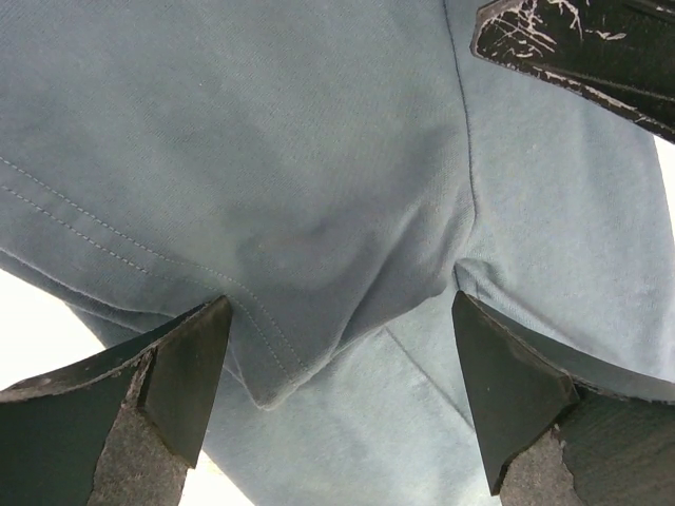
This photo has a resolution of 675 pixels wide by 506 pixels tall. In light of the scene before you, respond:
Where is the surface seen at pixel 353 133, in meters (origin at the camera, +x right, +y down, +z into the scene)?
(0.004, -0.042, 0.144)

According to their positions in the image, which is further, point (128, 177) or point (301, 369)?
point (301, 369)

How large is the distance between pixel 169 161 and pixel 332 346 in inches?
3.39

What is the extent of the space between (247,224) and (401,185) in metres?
0.058

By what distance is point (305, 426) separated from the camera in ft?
0.597

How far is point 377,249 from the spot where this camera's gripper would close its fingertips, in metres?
0.026

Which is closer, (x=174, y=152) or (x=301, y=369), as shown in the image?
(x=174, y=152)

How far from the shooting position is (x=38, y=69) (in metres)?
0.113

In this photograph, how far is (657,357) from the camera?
24.4 cm

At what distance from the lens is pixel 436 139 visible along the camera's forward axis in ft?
0.503

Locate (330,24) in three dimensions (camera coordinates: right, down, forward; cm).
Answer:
(-0.4, -7.5, 13.3)

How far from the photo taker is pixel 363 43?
13.7 cm

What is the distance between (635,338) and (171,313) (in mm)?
246

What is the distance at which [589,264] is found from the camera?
0.676ft

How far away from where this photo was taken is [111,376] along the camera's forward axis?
79mm

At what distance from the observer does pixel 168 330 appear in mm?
107

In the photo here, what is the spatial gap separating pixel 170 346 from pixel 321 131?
0.273 ft

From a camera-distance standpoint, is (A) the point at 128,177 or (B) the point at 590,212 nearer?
(A) the point at 128,177

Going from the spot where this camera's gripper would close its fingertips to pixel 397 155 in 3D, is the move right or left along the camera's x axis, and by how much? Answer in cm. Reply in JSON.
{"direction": "right", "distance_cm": 2.1}

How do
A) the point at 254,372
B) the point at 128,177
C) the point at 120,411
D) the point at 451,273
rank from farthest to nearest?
the point at 451,273, the point at 254,372, the point at 128,177, the point at 120,411

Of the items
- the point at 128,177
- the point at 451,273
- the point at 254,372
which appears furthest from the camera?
the point at 451,273

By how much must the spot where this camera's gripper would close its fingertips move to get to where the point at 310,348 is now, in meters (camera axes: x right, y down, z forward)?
(-0.011, 0.016, 0.004)

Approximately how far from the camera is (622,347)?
0.762 ft

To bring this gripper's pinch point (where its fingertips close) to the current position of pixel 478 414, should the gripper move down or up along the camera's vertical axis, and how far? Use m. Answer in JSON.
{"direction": "down", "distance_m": 0.029}

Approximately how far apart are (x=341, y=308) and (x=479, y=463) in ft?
0.458

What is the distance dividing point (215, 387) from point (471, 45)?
130 mm

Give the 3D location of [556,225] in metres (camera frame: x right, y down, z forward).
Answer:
(0.099, -0.014, 0.191)
